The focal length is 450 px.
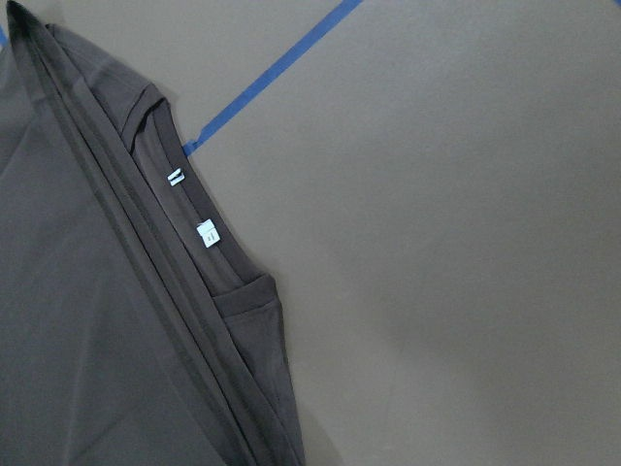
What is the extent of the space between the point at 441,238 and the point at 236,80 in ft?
0.61

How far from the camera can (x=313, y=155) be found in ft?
1.00

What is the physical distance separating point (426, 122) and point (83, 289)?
30.7 centimetres

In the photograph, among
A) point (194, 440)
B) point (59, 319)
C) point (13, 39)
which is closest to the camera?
point (194, 440)

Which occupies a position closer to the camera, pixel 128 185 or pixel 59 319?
pixel 128 185

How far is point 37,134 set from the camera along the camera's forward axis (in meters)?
0.41

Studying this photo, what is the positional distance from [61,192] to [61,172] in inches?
0.71

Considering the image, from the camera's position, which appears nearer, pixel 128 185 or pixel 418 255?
pixel 418 255

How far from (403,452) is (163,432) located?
18.5 cm

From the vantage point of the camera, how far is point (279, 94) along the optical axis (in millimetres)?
314

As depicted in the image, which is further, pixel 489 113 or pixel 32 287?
pixel 32 287

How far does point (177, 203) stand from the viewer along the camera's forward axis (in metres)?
0.34

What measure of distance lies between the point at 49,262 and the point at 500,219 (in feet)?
1.21

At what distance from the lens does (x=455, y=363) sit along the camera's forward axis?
26.6cm

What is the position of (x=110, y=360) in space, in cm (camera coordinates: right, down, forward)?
(-16.5, 10.6, 36.8)

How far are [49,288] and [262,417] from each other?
230 millimetres

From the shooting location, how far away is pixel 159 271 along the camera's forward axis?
351mm

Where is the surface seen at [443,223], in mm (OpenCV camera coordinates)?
(80, -5, 270)

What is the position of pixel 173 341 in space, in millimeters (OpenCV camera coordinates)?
(-106, 84, 343)

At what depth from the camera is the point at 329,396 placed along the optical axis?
0.29 metres

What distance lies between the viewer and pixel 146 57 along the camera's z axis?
14.24 inches

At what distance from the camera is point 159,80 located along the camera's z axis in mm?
356

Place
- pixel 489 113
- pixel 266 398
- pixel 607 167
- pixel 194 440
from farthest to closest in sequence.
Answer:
pixel 194 440
pixel 266 398
pixel 489 113
pixel 607 167
